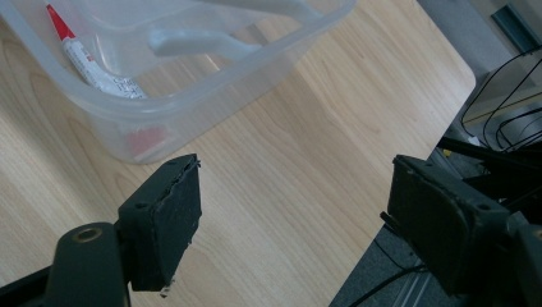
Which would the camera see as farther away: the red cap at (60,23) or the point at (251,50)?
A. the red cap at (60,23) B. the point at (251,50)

B

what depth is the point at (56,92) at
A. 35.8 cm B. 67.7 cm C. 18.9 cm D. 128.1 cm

C

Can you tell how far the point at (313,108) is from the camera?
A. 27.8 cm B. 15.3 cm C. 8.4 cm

A

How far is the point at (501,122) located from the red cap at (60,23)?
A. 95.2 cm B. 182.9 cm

B

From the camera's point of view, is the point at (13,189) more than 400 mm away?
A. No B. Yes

A

